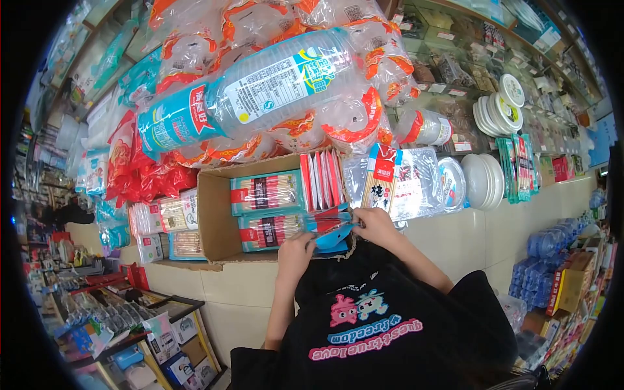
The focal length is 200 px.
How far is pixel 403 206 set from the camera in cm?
49.8

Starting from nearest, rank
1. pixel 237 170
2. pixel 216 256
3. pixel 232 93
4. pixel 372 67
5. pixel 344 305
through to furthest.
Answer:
pixel 232 93
pixel 344 305
pixel 372 67
pixel 216 256
pixel 237 170

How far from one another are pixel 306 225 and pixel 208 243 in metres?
0.300

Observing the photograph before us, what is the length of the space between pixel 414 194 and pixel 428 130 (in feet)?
0.714

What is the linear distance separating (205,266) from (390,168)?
62.2cm

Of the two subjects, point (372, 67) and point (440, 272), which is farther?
point (372, 67)

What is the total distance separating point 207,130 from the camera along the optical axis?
0.283 meters

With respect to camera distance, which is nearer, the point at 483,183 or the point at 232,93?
the point at 232,93

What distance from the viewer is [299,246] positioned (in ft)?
1.262

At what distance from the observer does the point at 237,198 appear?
618 millimetres

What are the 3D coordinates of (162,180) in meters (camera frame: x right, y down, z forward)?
(-0.476, -0.033, 0.471)

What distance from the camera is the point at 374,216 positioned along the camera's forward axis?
0.378 m

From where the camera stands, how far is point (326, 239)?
1.292 feet

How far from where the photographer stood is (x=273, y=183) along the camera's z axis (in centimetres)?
61.9

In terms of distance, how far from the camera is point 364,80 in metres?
0.405

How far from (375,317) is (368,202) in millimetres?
299

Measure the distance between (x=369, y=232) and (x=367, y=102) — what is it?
245 mm

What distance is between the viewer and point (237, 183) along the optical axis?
0.629m

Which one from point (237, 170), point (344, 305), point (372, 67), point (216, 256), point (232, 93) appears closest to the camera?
point (232, 93)

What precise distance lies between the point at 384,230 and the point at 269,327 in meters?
0.313

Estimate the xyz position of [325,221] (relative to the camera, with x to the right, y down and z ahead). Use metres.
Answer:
(0.015, 0.065, 0.428)

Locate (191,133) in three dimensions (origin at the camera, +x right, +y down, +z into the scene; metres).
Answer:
(-0.218, -0.099, 0.281)

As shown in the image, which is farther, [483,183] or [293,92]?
[483,183]
